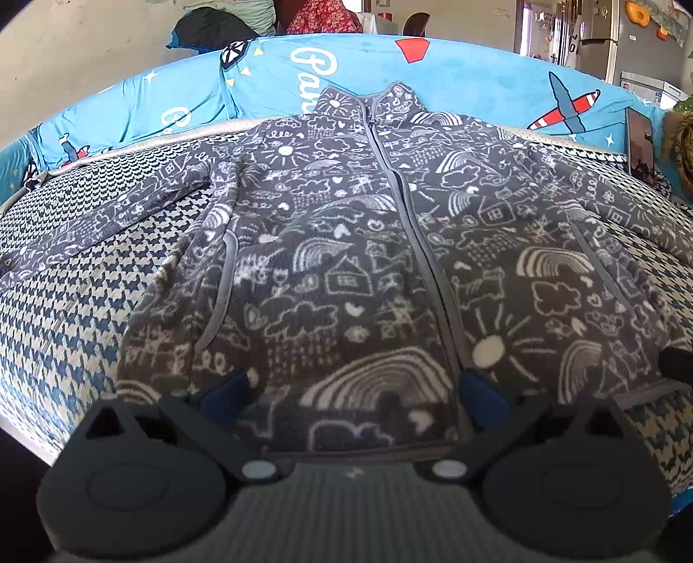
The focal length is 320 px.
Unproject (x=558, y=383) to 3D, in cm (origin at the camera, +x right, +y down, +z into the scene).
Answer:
(10.2, 4.2, 13.4)

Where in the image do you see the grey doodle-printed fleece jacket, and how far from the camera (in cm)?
(347, 260), 20.8 cm

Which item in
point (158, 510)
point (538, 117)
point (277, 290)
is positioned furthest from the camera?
point (538, 117)

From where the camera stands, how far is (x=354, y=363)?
5.90 inches

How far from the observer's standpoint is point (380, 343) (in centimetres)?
15.8

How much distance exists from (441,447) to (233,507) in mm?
97

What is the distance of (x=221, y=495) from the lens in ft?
0.160

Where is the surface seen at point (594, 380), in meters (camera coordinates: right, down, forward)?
(0.126, 0.043, 0.131)

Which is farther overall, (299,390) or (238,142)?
(238,142)

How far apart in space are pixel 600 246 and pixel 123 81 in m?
0.899

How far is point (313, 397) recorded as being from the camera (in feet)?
0.453

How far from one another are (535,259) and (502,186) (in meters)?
0.110

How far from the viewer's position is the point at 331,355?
0.154 metres

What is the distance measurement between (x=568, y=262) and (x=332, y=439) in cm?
19.9

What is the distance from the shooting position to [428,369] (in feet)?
0.481

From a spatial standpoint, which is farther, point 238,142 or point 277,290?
point 238,142

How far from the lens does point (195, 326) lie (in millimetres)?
167

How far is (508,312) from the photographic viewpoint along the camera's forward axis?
167 millimetres
